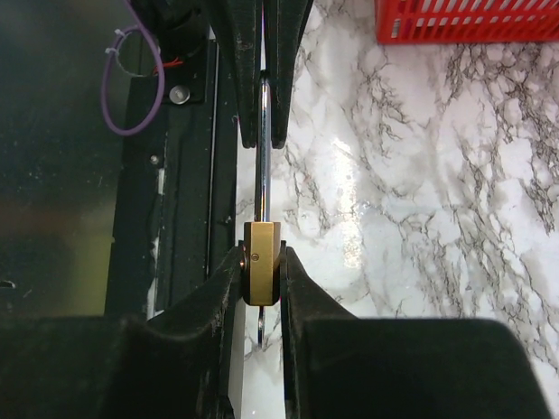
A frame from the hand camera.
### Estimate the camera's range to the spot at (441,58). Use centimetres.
49.3

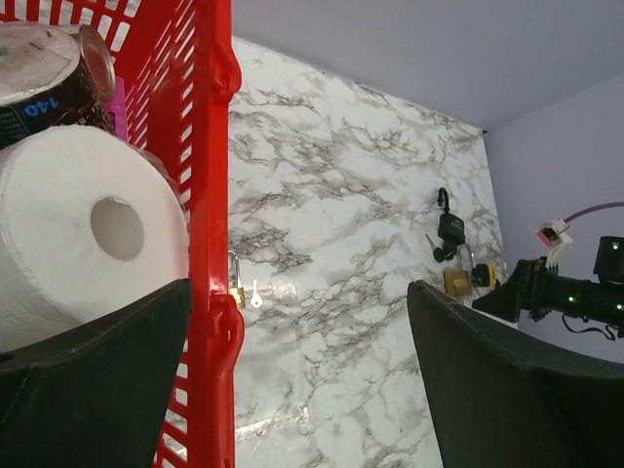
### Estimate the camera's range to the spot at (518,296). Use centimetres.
58.8

